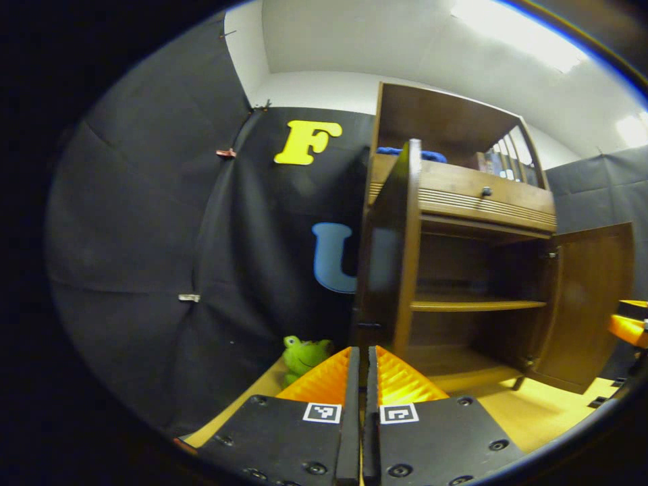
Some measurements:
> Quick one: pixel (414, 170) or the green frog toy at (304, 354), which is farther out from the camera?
the green frog toy at (304, 354)
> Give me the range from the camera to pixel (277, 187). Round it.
0.91m
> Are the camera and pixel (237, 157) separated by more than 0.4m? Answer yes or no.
yes
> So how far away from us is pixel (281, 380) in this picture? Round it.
0.55m
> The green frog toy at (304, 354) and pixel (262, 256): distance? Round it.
0.50m
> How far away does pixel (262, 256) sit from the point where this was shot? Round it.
0.87m
